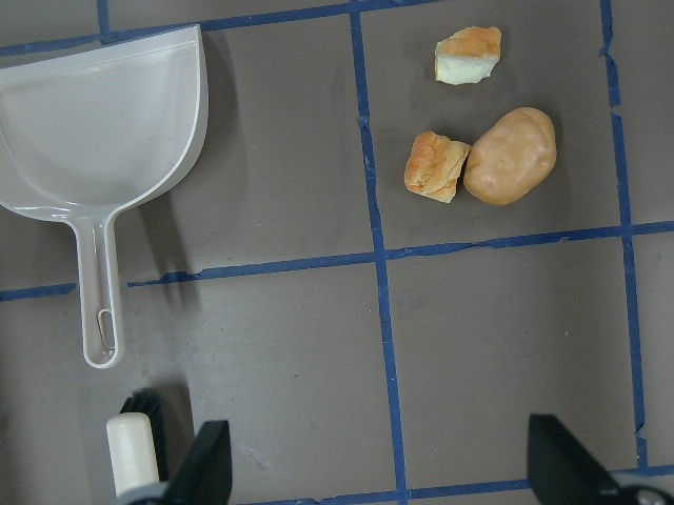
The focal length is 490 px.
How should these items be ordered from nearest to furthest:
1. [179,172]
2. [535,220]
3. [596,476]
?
1. [596,476]
2. [179,172]
3. [535,220]

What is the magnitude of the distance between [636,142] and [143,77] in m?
0.473

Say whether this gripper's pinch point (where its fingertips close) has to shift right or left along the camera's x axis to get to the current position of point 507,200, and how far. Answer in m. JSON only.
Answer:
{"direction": "right", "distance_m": 0.138}

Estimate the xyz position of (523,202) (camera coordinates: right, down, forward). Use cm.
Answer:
(17.6, -4.8, 46.7)

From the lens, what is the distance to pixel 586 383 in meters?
0.474

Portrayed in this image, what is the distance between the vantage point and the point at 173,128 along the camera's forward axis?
47.1cm

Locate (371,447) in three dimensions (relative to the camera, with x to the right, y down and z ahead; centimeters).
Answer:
(3.1, 19.2, 48.2)

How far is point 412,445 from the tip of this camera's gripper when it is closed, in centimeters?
35.2

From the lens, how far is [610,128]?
46.2 centimetres

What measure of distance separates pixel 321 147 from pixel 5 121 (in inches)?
12.18

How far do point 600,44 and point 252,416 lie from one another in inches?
19.23

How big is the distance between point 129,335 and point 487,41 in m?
0.435

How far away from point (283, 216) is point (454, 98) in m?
0.197

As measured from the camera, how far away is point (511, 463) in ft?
1.573

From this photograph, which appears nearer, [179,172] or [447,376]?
[179,172]

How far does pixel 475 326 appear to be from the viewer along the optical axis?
18.68 inches

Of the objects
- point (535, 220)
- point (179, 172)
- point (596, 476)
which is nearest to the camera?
point (596, 476)

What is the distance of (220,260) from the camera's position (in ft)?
1.570

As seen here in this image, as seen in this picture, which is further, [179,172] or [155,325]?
[155,325]

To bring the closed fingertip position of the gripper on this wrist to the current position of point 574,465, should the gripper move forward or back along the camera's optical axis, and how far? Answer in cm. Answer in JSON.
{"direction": "back", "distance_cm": 4.4}

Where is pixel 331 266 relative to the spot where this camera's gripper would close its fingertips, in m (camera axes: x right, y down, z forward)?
(-0.020, -0.044, 0.315)

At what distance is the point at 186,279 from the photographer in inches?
18.91

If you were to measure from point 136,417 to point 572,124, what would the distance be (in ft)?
1.586

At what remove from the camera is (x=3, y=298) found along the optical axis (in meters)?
0.486

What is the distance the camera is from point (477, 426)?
0.479 metres

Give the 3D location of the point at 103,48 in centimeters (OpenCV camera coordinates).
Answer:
(-22.6, -19.6, 46.8)
